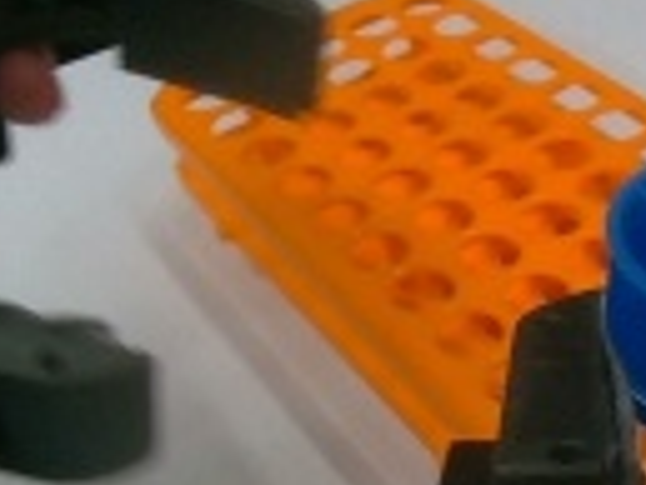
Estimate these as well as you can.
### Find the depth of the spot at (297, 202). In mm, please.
Roughly 342 mm

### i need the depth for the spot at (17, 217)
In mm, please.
Roughly 450 mm

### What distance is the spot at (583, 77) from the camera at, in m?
Roughly 0.360 m

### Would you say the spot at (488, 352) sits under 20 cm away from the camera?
No

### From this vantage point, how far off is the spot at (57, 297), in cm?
Roughly 40.7 cm

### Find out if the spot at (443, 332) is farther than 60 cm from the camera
No

